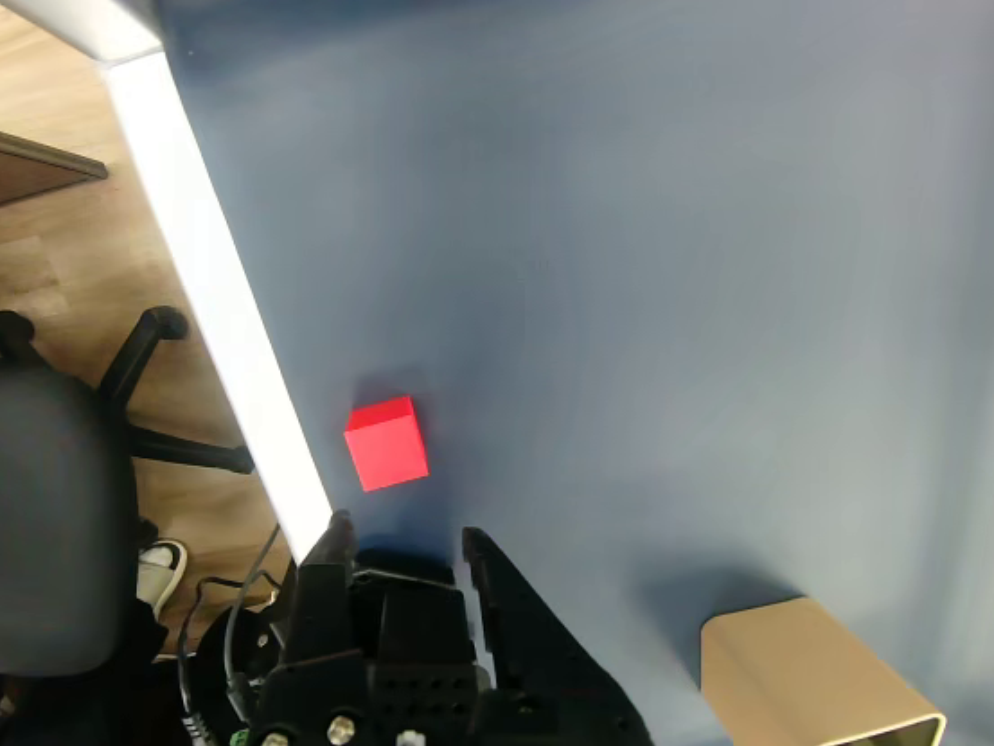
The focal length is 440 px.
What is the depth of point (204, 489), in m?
1.10
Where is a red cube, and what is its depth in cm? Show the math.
Location: (387, 443)
Endpoints: (350, 453), (421, 434)
Span in the image = √((421 - 350)² + (453 - 434)²) = 73 px
Real span ≈ 3.0 cm
Distance = focal length × real span / span in the image = 440 × 3.0 / 73 = 18.1 cm
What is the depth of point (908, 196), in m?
0.18
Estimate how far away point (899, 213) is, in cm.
18.7
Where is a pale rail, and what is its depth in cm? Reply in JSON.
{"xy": [230, 340], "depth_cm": 19.1}
